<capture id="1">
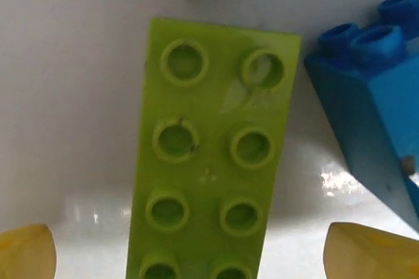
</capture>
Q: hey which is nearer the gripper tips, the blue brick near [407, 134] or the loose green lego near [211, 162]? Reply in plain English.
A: Between the blue brick near [407, 134] and the loose green lego near [211, 162], the closer to the fingers is the loose green lego.
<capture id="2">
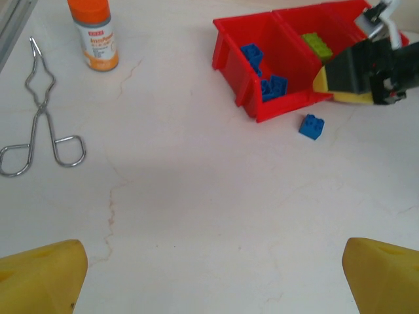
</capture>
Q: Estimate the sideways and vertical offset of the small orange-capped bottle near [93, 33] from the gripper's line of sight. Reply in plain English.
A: Relative to where the gripper currently aims, the small orange-capped bottle near [93, 33] lies 6.6 in left and 2.9 in up.
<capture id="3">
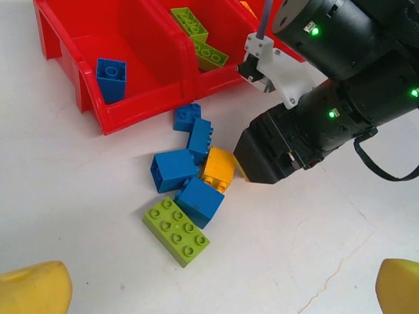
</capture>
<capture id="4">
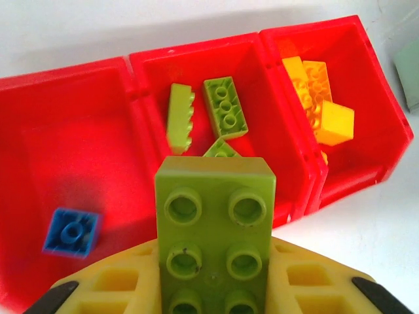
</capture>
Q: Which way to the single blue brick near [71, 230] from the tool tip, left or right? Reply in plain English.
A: The side of the gripper that the single blue brick near [71, 230] is on is the left.
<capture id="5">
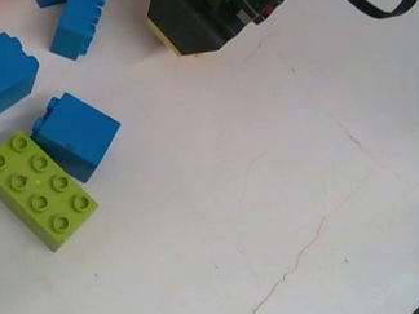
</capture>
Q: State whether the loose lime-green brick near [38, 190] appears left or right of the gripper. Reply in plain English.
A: To grasp the loose lime-green brick near [38, 190], the jaws have to slide left.
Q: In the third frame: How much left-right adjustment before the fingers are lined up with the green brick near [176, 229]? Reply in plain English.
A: The left/right gap between the gripper fingers and the green brick near [176, 229] measures 1.7 in left.
